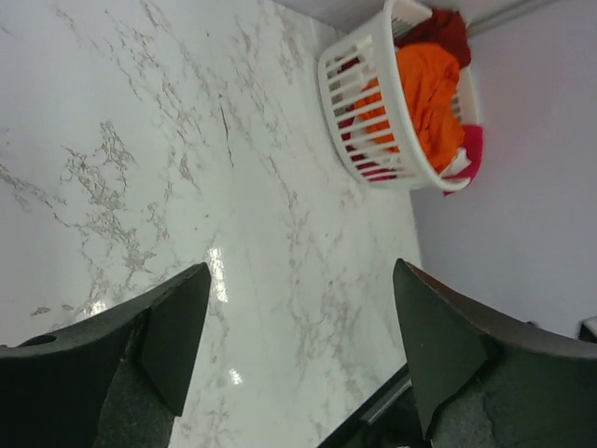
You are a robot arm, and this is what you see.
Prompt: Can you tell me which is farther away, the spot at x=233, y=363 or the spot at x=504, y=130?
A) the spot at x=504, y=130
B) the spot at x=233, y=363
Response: A

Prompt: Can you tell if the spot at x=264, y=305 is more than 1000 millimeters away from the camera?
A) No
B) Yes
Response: A

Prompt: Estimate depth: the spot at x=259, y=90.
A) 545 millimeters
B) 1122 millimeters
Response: A

